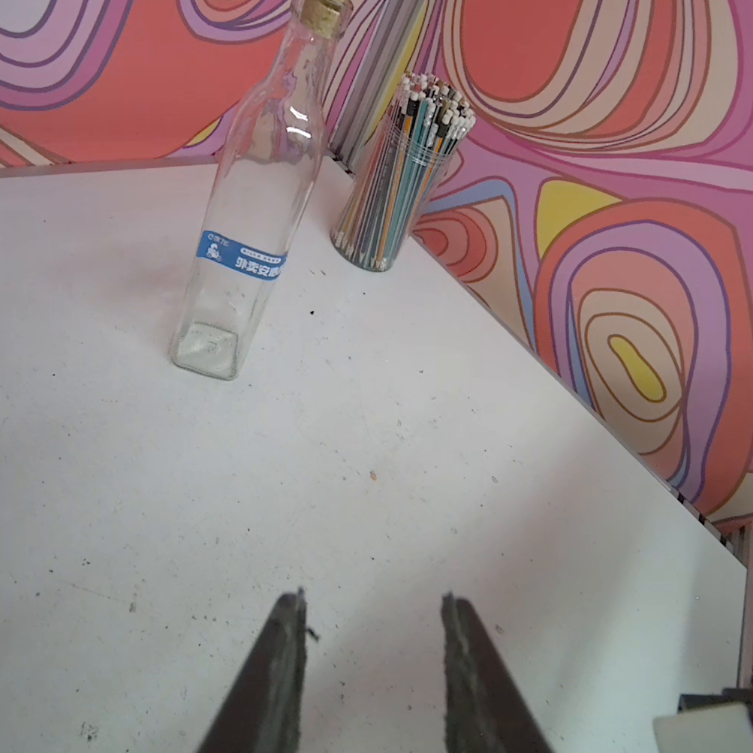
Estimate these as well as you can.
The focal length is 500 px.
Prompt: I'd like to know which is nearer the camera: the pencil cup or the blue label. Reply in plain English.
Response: I'd say the blue label.

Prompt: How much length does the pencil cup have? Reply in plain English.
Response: My estimate is 157 mm.

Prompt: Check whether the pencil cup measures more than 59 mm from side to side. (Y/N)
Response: Y

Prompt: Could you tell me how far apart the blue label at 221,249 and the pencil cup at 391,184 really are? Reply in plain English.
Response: Estimated: 262 mm.

